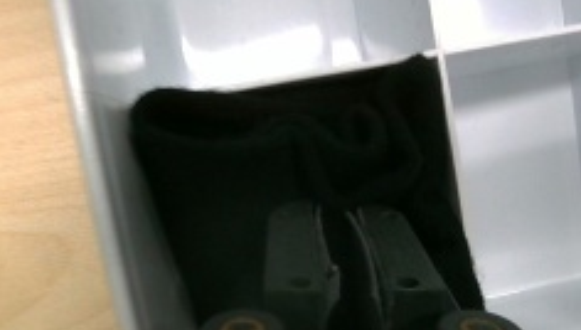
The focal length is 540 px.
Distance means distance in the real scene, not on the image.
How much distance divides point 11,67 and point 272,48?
72 mm

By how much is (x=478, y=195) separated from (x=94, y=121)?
120mm

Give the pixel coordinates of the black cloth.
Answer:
[252, 163]

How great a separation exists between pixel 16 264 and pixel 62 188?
2.6 centimetres

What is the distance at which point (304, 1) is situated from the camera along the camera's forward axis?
0.154 m

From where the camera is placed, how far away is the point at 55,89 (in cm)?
14.9

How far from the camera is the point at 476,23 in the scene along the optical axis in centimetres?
15.9

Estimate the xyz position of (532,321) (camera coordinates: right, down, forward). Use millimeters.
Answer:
(70, 45, 152)

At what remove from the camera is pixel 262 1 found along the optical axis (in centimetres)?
15.3

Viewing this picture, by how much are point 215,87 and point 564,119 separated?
104mm

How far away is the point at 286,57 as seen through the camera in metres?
0.154

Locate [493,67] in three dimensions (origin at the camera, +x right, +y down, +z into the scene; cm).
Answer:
(5.7, -2.7, 15.4)

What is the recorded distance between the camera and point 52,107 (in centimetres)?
14.9

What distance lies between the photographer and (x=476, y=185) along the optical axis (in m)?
0.161

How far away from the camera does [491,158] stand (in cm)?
16.1
